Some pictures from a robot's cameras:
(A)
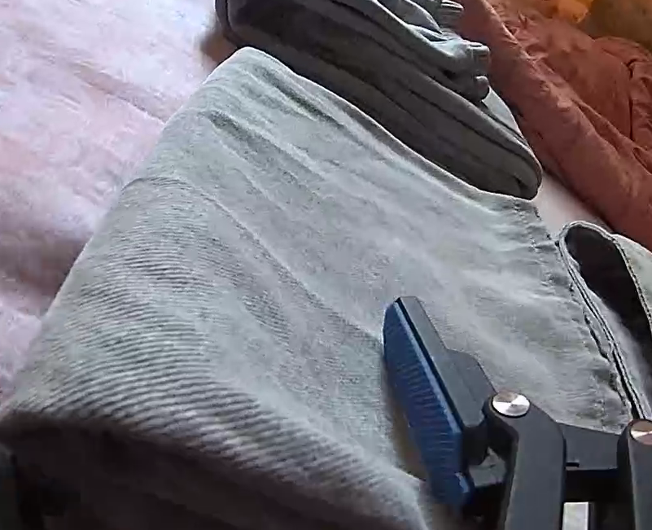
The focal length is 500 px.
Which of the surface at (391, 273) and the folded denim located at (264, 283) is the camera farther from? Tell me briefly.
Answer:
Probably the surface at (391, 273).
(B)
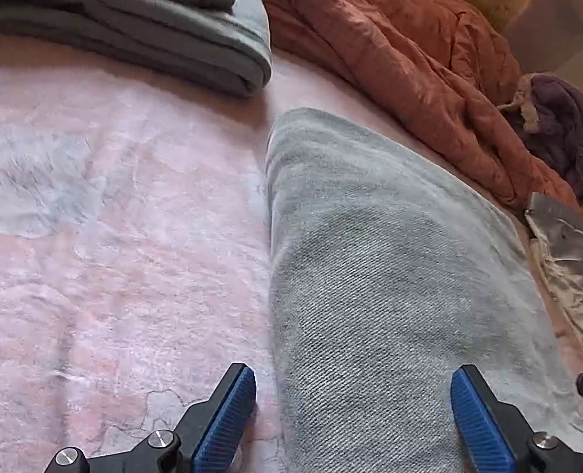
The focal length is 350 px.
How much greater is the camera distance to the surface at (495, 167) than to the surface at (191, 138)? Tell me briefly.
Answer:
Roughly 366 mm farther from the camera.
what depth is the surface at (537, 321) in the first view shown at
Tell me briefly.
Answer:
Somewhere near 192 mm.
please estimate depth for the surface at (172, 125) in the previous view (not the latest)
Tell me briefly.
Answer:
Roughly 153 mm.
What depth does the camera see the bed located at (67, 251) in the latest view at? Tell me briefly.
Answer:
Depth: 119 mm.
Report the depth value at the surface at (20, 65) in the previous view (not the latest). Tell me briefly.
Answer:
164 mm from the camera.
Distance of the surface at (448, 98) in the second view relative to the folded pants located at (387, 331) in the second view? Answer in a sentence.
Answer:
I'd say 541 mm.
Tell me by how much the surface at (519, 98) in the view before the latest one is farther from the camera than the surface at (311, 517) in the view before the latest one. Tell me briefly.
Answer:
Around 491 mm, I think.
